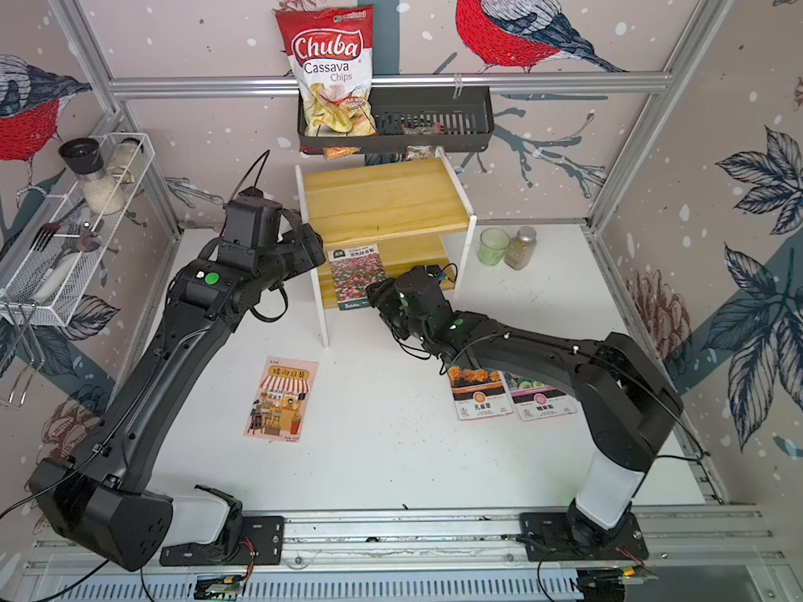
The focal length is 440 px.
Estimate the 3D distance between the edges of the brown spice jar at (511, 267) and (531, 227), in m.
0.114
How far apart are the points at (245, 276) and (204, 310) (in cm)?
6.1
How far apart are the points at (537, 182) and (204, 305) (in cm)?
102.4
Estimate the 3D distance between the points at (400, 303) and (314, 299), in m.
0.193
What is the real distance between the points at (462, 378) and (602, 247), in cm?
62.6
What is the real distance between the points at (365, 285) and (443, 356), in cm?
27.4
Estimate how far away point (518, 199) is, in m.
1.240
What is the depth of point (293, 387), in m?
0.928
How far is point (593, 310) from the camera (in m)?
1.054
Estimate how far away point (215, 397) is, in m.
0.918
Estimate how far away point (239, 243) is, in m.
0.534
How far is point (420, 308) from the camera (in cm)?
69.8
